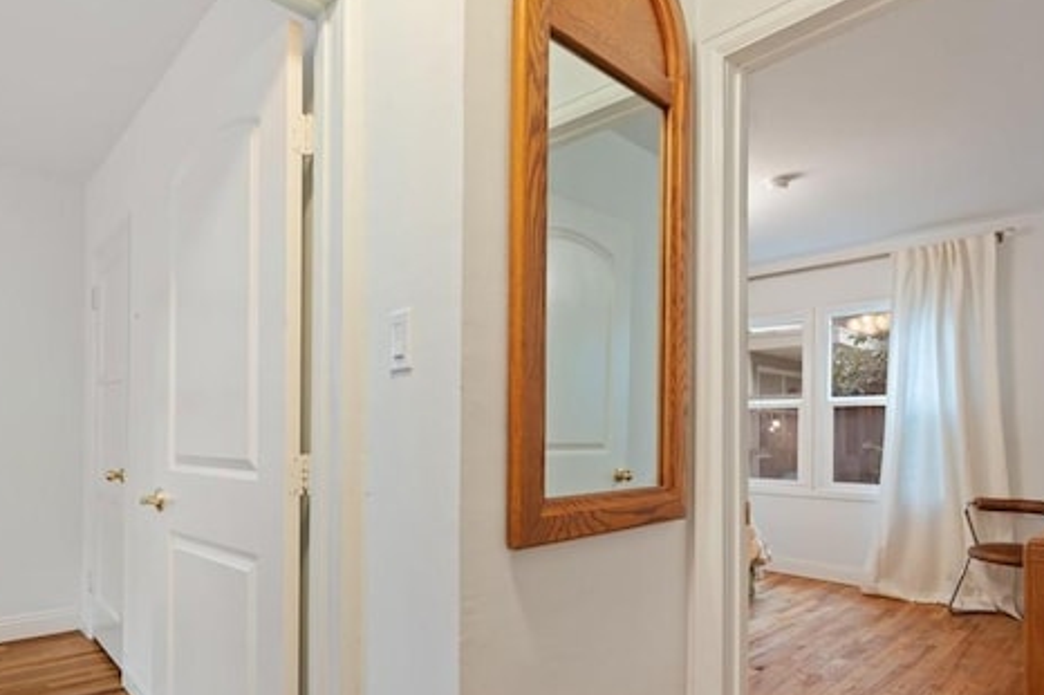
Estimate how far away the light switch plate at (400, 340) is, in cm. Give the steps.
Edges: (399, 308), (401, 373)
True span ≈ 12.0 cm
Span in pixels = √((401 - 399)² + (373 - 308)²) = 65 px
Focal length ≈ 660 px
Depth = focal length · true span / span in pixels = 660 · 12.0 / 65 = 121.8 cm
